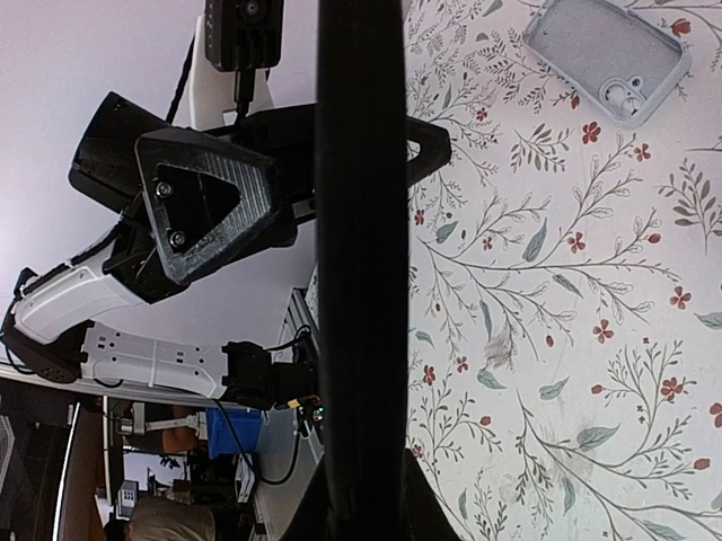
Q1. How much distance separates the camera from the phone at column 598, row 51?
A1. Roughly 21.7 centimeters.

Q2. Between the point at column 451, row 63 and the point at column 464, row 308, which is further from where the shot was taken?
A2. My answer is the point at column 451, row 63.

Q3. What distance is the point at column 514, row 352 from the camera at?
A3. 26.4 centimeters or so.

Q4. So how far away from us is the point at column 646, row 291 in this picture?
A4. It's 18.0 centimeters away.

Q5. The point at column 615, row 266 is it farther from camera than the point at column 468, row 489? (yes/no)
A5. no

Q6. Tell me the distance from the viewpoint to the point at column 218, row 105.
A6. I'd estimate 18.4 centimeters.

Q7. Tell me the distance between the phone at column 598, row 51 and the point at column 468, row 489.
A7. It comes to 35.8 centimeters.

